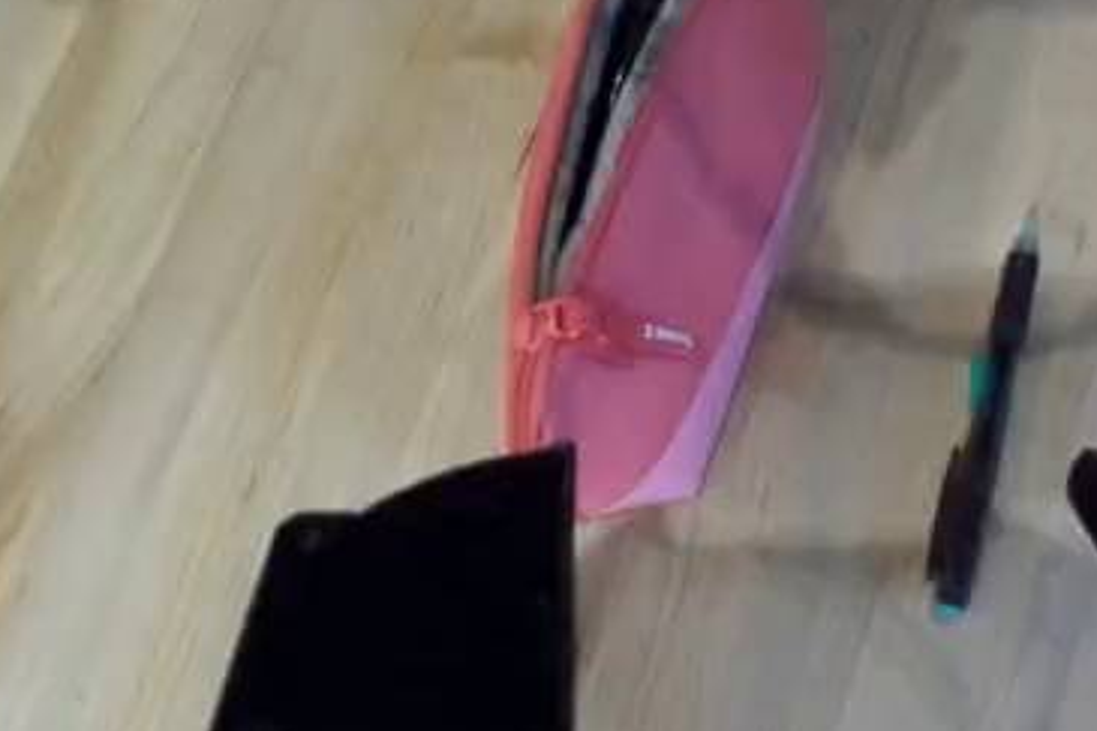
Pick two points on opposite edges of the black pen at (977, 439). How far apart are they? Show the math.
Physical size ≈ 14.5 cm
Opposite edges: (939, 621), (1022, 226)
Size in the image = √((1022 - 939)² + (621 - 226)²) = 404 px
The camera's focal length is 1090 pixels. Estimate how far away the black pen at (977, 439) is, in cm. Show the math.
Distance = focal length × physical size / size in the image = 1090 × 14.5 / 404 = 39.1 cm
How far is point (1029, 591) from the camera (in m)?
0.369
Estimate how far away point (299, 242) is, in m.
0.455
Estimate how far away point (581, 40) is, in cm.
33.9
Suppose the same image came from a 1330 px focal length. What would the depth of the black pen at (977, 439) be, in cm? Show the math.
Distance = focal length × physical size / size in the image = 1330 × 14.5 / 404 = 47.7 cm
